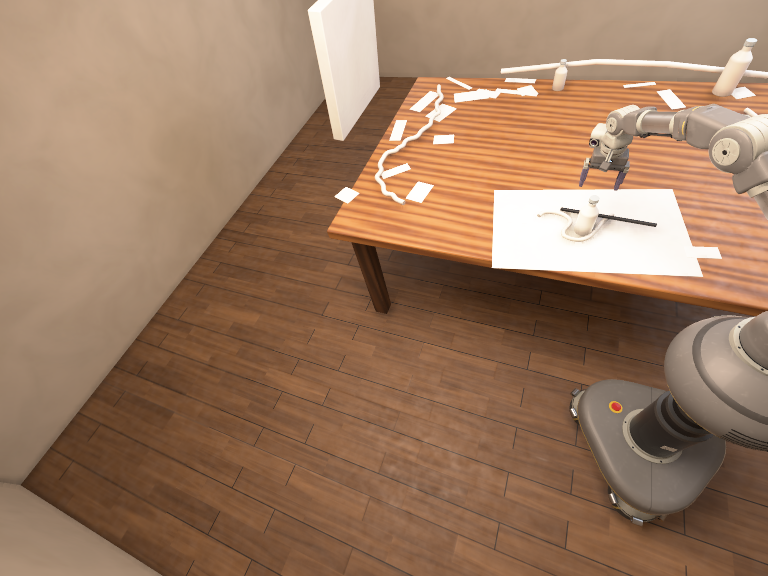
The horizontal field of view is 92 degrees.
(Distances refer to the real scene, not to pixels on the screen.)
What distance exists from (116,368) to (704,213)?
3.078 meters

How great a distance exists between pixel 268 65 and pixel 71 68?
1.514 meters

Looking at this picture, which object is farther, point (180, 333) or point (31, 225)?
point (180, 333)

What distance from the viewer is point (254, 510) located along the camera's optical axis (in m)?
1.720

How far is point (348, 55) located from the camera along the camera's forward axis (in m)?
1.801

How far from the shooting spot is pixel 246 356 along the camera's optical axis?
7.228 feet

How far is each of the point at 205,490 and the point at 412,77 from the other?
3860mm

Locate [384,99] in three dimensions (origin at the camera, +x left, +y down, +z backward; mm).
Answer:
(-5, -1831, -3615)

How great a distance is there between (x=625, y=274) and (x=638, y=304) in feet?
3.003

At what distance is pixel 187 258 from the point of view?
2.663m

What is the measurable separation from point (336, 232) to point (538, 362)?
120.5cm

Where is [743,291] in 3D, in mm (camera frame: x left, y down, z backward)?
(-1119, 11, -1158)

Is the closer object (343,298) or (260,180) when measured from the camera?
(343,298)

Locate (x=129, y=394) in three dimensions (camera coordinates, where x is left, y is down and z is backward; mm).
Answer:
(1495, 626, -2186)

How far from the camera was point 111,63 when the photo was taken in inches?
77.42

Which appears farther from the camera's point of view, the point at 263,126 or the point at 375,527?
the point at 263,126

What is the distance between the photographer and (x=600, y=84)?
6.242 feet

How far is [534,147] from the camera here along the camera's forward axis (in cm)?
170.8

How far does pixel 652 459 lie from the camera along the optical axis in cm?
135.4

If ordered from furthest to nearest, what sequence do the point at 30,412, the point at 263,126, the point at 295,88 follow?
the point at 295,88, the point at 263,126, the point at 30,412

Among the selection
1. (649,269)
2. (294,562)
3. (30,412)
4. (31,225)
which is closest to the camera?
(649,269)

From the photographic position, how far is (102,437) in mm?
2057

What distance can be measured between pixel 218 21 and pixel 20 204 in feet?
5.578
